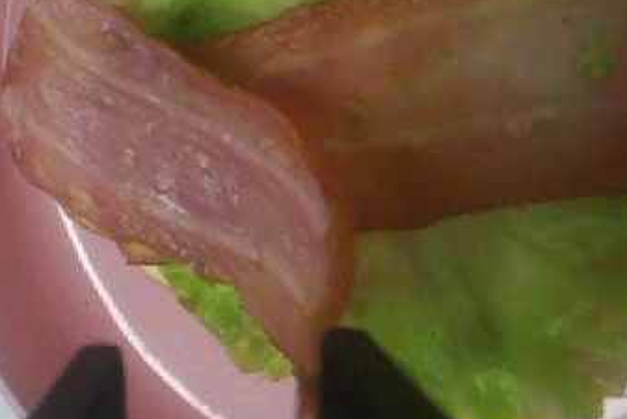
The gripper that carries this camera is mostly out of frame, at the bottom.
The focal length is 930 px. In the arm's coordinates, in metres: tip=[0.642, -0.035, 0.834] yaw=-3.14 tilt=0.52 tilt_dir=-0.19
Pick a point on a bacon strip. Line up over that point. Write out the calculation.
Bacon strip: at (164, 159)
Going straight down, the gripper lands at: (367, 250)
Error right in the picture ≈ -0.040 m
Error up in the picture ≈ 0.014 m
Picture right, in the arm's axes = (cos(yaw), sin(yaw)) = (cos(-3.14), sin(-3.14)) = (-1.000, -0.002)
Picture up, in the arm's axes = (-sin(yaw), cos(yaw)) = (0.002, -1.000)
Move = error right · picture right + error up · picture up = -0.040 · (-1.000, -0.002) + 0.014 · (0.002, -1.000) = (0.040, -0.014) m
New position = tip + move = (0.642, -0.035) + (0.040, -0.014) = (0.682, -0.049) m
Distance to move = √(0.040² + (-0.014)²) = 0.042 m
Already lined up (within 0.02 m)? 0.042 ≥ 0.02, so no
